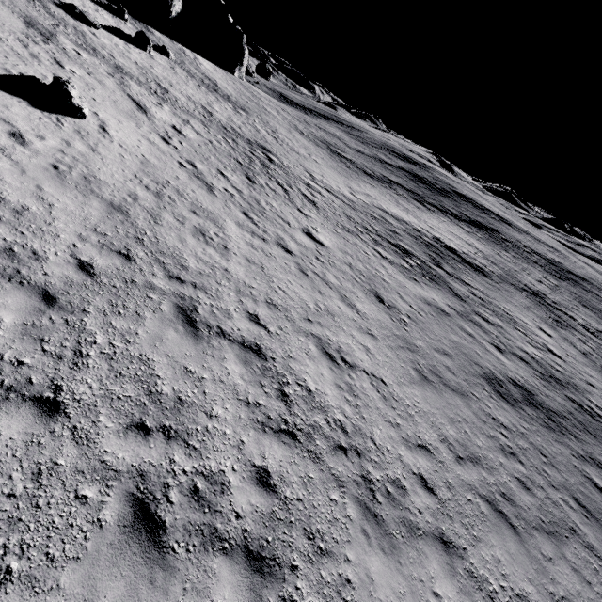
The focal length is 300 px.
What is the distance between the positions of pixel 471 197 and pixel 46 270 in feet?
232

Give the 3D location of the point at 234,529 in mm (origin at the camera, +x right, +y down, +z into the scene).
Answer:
(-1032, 3549, 4684)

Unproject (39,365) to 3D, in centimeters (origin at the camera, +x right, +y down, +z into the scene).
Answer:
(-423, 104, 486)

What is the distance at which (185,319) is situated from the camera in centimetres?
718

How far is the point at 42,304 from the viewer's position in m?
5.60

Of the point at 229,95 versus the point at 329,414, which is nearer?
the point at 329,414

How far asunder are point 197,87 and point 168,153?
20991mm

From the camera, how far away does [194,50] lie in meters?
41.7

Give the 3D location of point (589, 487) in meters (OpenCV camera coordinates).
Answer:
(9.69, 6.28, 10.12)

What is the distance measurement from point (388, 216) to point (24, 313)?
27585mm

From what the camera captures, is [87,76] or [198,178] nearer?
[198,178]

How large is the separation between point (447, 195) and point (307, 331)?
54.4 metres

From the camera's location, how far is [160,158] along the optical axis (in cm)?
1291

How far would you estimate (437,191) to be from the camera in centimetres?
5272

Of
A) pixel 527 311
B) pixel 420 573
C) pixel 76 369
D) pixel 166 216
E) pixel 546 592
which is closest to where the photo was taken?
pixel 76 369

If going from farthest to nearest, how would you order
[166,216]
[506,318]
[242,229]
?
[506,318] → [242,229] → [166,216]

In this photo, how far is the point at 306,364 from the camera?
8.20 meters

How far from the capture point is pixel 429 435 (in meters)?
8.55

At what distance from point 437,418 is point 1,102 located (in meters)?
16.7

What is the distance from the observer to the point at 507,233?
47000 millimetres

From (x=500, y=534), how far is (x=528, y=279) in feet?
104

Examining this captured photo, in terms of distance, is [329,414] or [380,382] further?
[380,382]

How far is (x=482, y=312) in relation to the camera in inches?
748
